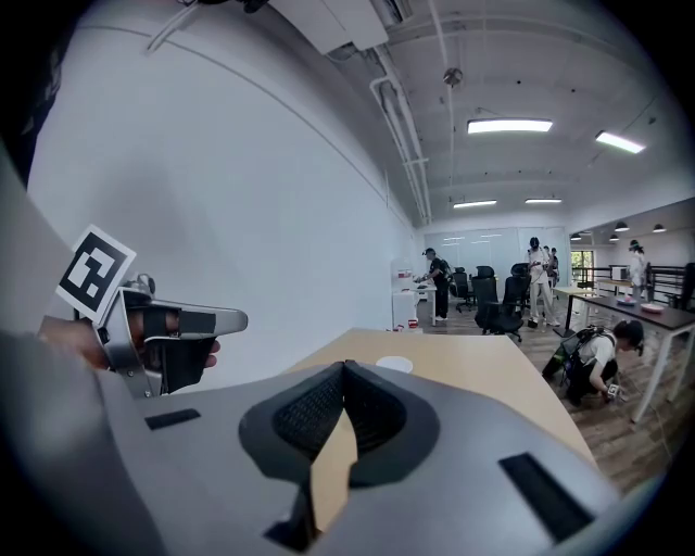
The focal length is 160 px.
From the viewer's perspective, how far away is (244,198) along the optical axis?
0.498 m

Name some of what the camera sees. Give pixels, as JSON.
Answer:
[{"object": "floor", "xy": [607, 421]}]

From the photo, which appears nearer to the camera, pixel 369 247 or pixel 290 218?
pixel 290 218

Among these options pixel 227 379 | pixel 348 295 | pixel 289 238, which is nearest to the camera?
pixel 227 379

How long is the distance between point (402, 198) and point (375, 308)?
2.909 meters

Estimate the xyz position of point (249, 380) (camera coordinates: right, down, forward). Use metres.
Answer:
(-0.353, 0.365, 0.479)

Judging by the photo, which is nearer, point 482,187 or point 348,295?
point 348,295

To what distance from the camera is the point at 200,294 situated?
37.7cm

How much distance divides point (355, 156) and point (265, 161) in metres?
1.069

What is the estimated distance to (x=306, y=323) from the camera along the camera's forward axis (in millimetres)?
766

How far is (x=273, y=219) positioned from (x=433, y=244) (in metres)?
4.999

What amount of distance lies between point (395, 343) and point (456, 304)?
14.143 ft

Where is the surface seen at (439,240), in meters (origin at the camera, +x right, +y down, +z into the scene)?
(2.753, -1.153, 4.508)

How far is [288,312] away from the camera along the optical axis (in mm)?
670

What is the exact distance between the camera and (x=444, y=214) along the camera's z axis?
4343 mm

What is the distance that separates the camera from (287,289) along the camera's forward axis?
26.42 inches

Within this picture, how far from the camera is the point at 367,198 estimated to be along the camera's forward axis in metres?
1.526

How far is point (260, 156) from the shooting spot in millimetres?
532
